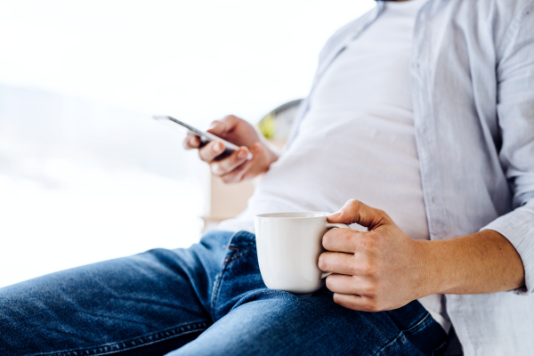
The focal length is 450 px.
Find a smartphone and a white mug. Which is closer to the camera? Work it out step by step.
Smartphone: at (200, 133), depth: about 65.8 cm
White mug: at (292, 249), depth: about 45.2 cm
Compare the depths: 45.2 < 65.8
Closer to the camera: white mug
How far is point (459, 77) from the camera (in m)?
0.683
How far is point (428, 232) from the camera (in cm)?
63.9
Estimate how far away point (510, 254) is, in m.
0.538
